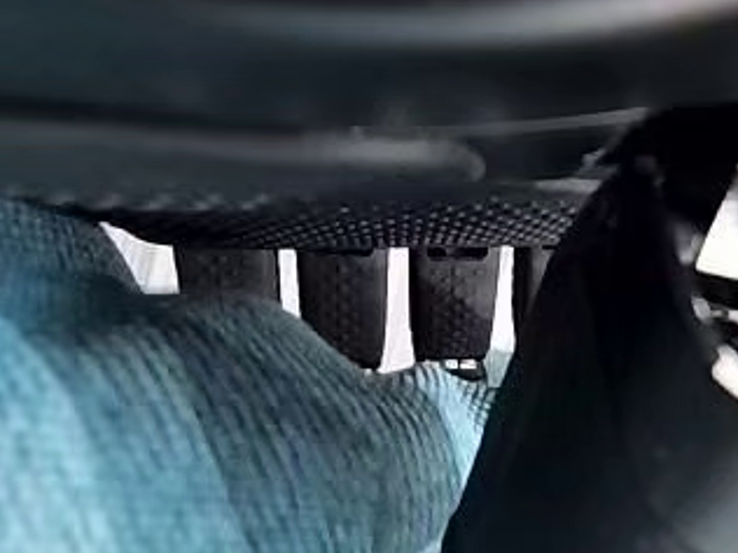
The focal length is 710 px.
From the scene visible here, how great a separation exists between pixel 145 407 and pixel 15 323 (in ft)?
0.05

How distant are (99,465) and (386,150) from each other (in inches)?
1.57

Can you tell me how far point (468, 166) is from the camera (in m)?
0.06

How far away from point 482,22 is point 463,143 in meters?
0.01

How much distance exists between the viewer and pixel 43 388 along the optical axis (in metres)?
0.07

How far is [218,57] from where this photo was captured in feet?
0.17

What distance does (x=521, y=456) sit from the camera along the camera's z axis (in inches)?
2.60

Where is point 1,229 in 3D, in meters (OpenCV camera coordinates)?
(-0.036, -0.004, 0.073)

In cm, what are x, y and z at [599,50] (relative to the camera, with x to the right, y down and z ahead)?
(1.6, -1.6, 5.0)

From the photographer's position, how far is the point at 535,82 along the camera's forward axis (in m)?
0.05

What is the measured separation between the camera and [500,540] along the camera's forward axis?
0.225 feet

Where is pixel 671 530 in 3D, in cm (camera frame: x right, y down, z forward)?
(2.4, 2.1, 5.5)

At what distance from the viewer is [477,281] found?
137 mm

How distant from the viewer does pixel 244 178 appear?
65mm

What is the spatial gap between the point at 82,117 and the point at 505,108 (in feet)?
0.11

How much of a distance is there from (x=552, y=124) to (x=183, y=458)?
4.8 centimetres

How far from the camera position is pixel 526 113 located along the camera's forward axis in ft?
0.18

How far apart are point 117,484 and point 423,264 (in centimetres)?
7.9
